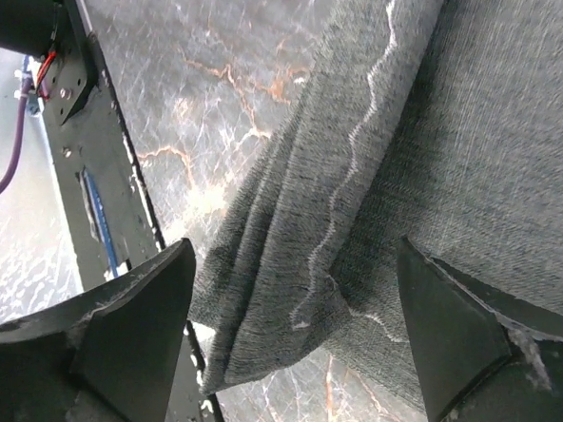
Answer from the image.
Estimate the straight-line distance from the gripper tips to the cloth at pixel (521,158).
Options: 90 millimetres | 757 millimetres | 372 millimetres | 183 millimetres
90 millimetres
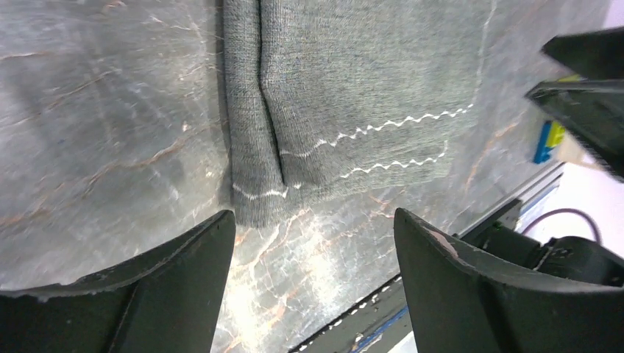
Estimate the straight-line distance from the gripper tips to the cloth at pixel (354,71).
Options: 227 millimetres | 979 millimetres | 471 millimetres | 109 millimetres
109 millimetres
